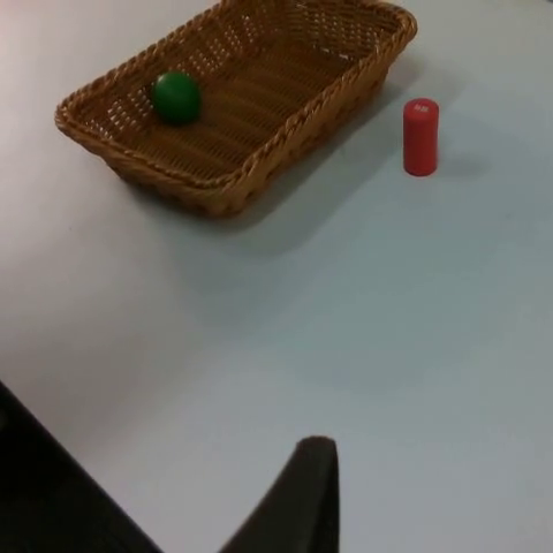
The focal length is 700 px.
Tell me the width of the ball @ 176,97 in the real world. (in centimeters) Approx. 4.4 centimeters.
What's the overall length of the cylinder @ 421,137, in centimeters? Approx. 6.7 centimeters.
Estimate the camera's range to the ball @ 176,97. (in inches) Approx. 24.8 inches.
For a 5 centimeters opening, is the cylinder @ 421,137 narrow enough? Yes.
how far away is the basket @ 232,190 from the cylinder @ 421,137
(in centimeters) Approx. 16.4 centimeters.
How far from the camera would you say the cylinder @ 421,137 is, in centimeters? Approx. 58.2 centimeters.
